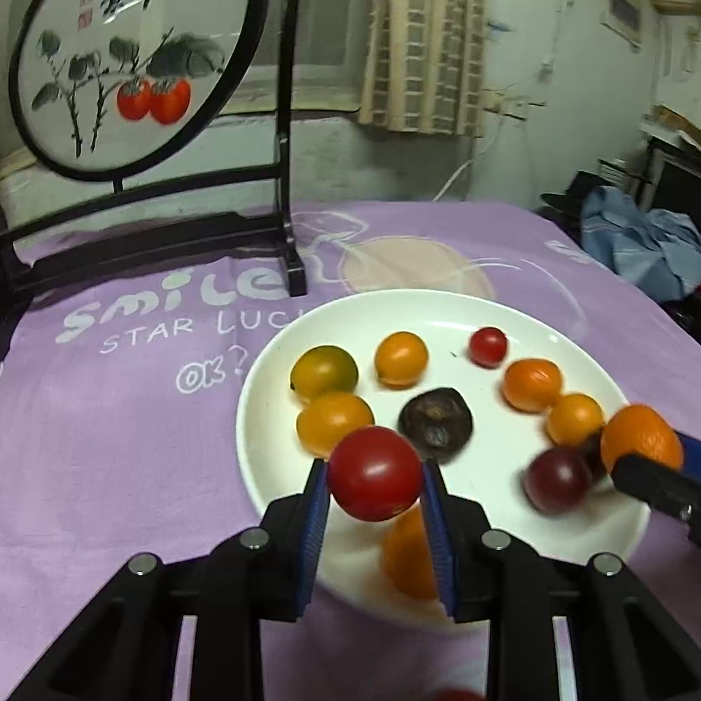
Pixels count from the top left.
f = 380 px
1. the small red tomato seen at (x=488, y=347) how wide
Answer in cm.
3.0 cm
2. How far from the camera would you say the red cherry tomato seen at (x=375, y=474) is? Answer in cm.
10.9 cm
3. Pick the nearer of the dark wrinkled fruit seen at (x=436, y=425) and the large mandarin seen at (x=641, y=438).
the large mandarin
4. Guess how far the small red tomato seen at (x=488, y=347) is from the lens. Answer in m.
0.266 m
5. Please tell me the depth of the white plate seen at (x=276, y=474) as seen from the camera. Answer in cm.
18.1 cm
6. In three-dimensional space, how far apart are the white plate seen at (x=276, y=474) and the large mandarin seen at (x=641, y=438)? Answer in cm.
17.5 cm
